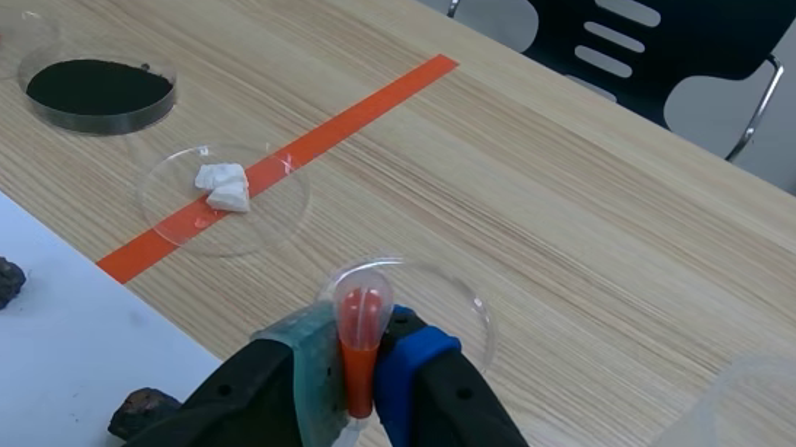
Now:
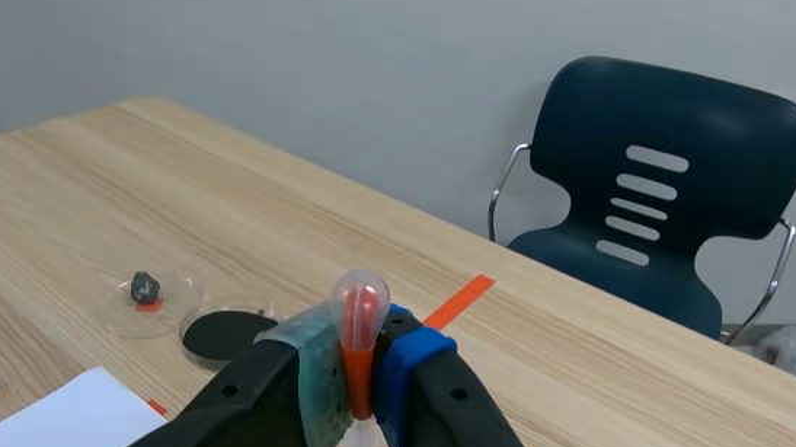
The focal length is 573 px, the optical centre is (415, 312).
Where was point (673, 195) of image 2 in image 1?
[655, 21]
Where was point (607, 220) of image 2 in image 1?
[577, 50]
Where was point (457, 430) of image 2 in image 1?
on the gripper
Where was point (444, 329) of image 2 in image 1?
[391, 111]
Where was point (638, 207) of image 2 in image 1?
[613, 35]
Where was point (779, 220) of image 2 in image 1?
[767, 57]
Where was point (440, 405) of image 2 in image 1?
on the gripper
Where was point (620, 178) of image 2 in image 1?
out of view
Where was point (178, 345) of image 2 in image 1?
[18, 95]
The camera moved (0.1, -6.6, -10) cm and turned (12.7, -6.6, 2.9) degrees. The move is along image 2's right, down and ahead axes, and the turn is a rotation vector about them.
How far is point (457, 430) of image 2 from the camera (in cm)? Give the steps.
In image 1: it moves with the camera, so can't triangulate
Depth ≈ 7.7 cm
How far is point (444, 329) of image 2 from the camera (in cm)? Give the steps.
In image 1: (391, 111)
Lens distortion: small
With the camera's turn undone = (391, 111) rotated by (-12.7, 6.6, -2.9) degrees = (450, 245)
Parallax in y = 245 - 329 = -84 px
Pixels from centre = 245 - 312 = -67 px
Depth = (focal length * move down - pixels from centre * move ahead) / parallax = (573 * (-6.6) - (-67) * (-10)) / (-84) = (-3781.8 - 670) / (-84) = -4451.8 / (-84) = 53.0 cm
